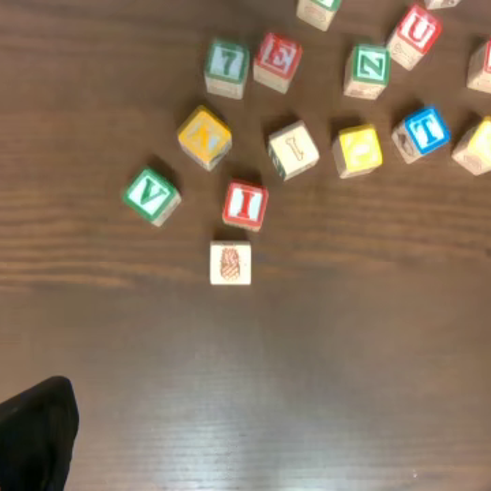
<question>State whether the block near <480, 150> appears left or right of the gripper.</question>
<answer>right</answer>
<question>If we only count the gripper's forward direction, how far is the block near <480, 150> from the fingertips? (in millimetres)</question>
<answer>~288 millimetres</answer>
